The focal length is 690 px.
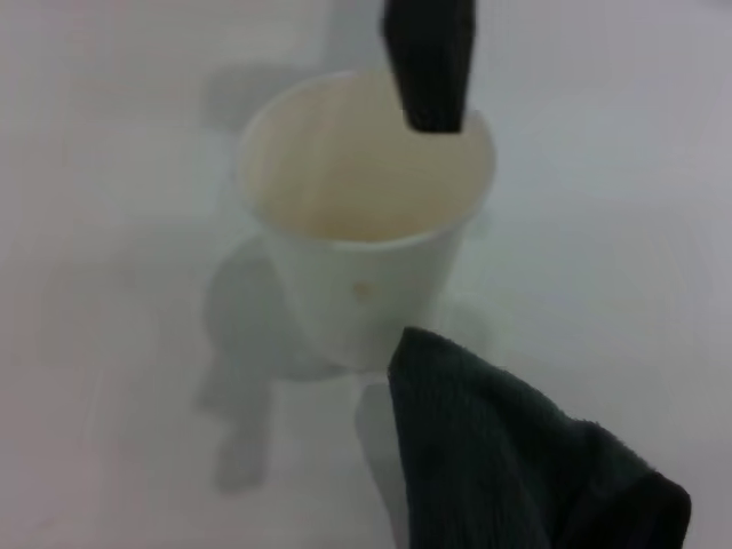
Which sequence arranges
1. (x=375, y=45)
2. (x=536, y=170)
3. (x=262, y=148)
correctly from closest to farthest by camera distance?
(x=262, y=148)
(x=536, y=170)
(x=375, y=45)

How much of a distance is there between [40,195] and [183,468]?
14.0 centimetres

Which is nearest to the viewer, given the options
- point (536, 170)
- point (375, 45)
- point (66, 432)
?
point (66, 432)

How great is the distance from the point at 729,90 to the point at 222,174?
0.771ft

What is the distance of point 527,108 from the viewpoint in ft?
1.05

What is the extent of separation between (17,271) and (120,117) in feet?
0.29

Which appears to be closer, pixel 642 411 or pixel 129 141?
pixel 642 411

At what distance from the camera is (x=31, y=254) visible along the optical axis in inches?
10.74

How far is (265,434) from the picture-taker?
22.9cm

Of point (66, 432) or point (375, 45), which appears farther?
point (375, 45)

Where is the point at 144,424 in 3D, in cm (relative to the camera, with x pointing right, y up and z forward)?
(-7.0, -4.9, 23.1)

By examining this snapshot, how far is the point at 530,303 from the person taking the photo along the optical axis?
0.26m

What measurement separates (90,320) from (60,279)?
24 millimetres

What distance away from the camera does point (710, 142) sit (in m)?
0.31

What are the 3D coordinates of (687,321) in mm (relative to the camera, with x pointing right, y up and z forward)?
(118, -16, 253)

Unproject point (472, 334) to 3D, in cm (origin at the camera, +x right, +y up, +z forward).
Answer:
(4.1, -2.1, 25.0)

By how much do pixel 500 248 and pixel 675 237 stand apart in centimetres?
6.9

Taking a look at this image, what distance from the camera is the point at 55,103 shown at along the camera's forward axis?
324mm

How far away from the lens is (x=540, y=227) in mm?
279

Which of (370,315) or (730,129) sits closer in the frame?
(370,315)

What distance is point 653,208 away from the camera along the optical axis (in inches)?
11.18

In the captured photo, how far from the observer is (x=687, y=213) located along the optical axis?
28.3cm

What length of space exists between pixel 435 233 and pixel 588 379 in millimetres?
97
